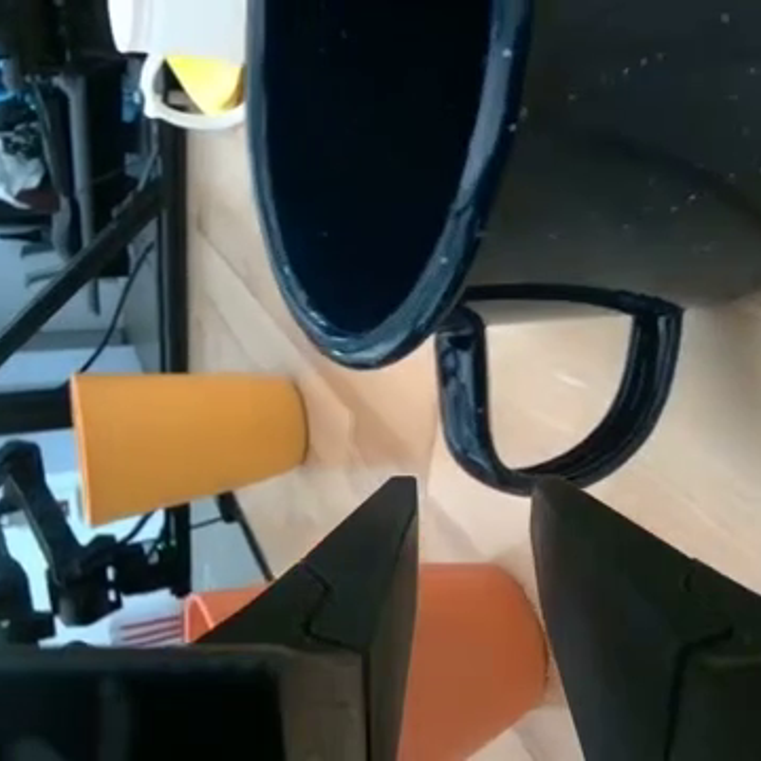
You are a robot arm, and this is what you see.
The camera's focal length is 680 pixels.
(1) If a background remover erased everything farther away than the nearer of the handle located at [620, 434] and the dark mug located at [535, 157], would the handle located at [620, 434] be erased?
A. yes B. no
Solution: A
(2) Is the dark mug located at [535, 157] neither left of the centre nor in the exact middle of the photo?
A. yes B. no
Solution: A
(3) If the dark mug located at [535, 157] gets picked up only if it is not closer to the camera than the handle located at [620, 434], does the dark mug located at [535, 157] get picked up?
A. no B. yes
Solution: A
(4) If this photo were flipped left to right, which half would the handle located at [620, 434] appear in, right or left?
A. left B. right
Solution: A
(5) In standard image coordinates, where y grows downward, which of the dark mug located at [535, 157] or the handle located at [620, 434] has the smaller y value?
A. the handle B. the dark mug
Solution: B
